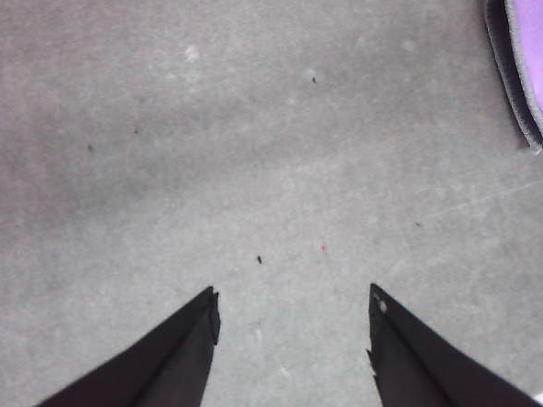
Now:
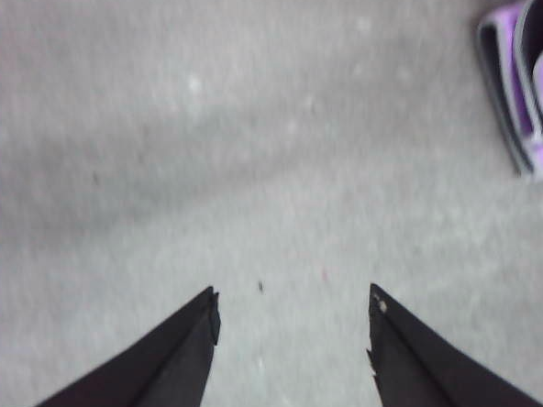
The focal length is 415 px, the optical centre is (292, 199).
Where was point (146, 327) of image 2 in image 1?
[144, 300]
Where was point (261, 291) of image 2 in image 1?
[260, 263]
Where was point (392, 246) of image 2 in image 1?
[392, 221]
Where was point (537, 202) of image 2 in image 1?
[541, 178]
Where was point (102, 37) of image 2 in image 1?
[96, 2]
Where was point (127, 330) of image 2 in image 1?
[124, 302]
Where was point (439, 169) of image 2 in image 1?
[442, 143]
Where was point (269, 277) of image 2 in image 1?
[268, 249]
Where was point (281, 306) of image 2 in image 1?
[279, 280]
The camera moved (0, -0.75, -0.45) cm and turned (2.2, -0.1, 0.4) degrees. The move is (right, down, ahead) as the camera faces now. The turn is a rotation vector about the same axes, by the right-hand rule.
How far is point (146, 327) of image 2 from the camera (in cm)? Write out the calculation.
In image 1: (144, 300)
Lens distortion: small
Corrected for the turn = (144, 300) rotated by (-2.2, 0.1, -0.4) degrees = (144, 318)
Parallax in y = 318 - 327 = -9 px, too small to triangulate
Depth ≈ 26.4 cm
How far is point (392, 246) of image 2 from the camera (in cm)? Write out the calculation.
In image 1: (392, 221)
Lens distortion: small
Corrected for the turn = (392, 221) rotated by (-2.2, 0.1, -0.4) degrees = (393, 236)
Parallax in y = 236 - 246 = -10 px
Pixels from centre = 236 - 199 = 37 px
Depth = (focal length × move down - pixels from centre × move ahead) / parallax = (415 × (-0.75) - 37 × (-0.45)) / (-10) = (-311.25 - (-16.65)) / (-10) = -294.6 / (-10) = 29.5 cm
